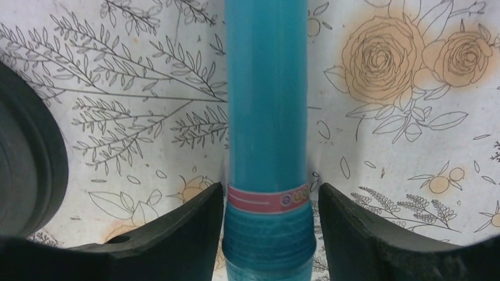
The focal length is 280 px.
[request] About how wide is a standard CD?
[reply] A standard CD is about 12 centimetres across.
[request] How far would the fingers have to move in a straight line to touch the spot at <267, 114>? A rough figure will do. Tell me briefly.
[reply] The gap is 5cm.
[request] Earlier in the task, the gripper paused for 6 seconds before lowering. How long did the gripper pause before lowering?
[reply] 6 seconds
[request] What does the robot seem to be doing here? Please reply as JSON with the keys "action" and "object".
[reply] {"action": "grasping", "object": "teal cylindrical object"}
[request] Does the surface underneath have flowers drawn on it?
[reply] Yes, the surface has a pattern of line-drawn flowers and leafy sprigs.
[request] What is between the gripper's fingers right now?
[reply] A long object with a rounded, cylinder-like shape is between the fingers.
